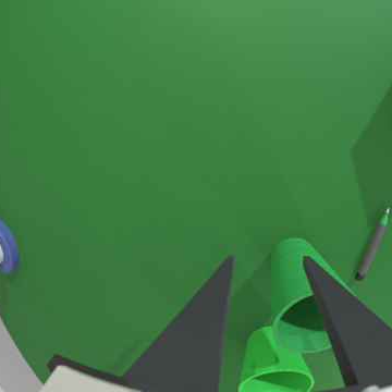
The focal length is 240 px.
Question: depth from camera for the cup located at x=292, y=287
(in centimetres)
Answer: About 15.2cm

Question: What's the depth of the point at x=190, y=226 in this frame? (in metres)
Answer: About 0.250m

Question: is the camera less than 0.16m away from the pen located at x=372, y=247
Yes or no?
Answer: No

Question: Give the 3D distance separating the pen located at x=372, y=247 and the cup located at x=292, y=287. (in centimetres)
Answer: About 13.9cm

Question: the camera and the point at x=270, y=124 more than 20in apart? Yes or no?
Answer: No

